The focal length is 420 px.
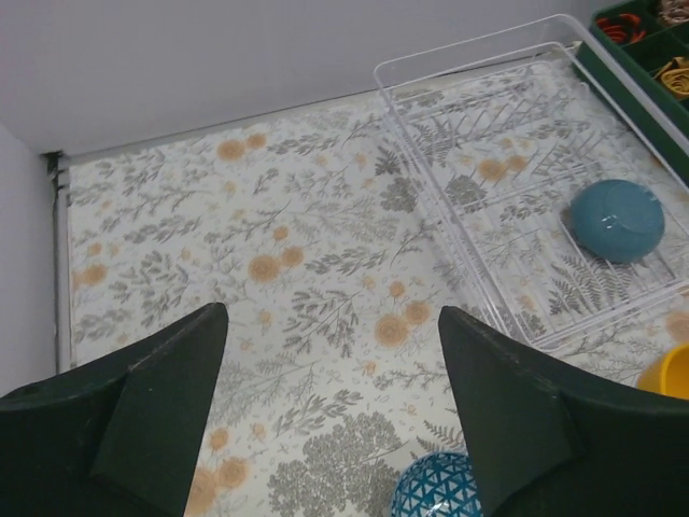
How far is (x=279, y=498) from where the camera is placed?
447 millimetres

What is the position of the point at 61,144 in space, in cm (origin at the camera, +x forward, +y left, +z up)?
(61.5, 40.4, 17.3)

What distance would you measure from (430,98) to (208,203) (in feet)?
1.259

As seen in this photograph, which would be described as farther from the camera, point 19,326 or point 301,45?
point 301,45

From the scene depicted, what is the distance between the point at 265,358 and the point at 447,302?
0.776ft

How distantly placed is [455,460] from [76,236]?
0.551 metres

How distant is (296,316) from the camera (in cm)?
52.9

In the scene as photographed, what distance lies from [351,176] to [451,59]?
10.81 inches

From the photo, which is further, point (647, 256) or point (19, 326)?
point (647, 256)

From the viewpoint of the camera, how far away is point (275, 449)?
0.467m

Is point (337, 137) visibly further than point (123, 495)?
Yes

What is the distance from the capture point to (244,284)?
0.546 m

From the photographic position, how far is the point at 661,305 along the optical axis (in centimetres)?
53.3

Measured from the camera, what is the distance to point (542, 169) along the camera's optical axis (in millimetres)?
618

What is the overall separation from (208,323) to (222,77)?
0.555 meters

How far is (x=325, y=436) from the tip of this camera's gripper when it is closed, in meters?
0.368

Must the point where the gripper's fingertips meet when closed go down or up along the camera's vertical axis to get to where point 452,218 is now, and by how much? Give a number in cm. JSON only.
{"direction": "up", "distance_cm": 7.9}

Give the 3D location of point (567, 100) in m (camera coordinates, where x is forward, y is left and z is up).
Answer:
(0.672, -0.373, 0.260)

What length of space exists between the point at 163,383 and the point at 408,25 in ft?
2.113

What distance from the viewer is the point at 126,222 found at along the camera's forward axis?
58.3 cm

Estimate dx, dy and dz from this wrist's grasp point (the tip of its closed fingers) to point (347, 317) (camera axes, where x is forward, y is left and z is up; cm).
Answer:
(37.9, -1.5, -5.0)

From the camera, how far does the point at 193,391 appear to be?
0.114 metres

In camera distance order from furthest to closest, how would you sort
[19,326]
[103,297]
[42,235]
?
[42,235] > [103,297] > [19,326]

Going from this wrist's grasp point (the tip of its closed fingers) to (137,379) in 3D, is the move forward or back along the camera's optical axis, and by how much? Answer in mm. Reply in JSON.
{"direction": "back", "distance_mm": 66}

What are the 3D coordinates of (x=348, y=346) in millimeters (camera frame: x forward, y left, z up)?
(513, -15, -102)

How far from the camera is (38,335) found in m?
0.512

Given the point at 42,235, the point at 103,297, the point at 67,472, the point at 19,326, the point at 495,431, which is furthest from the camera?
the point at 42,235
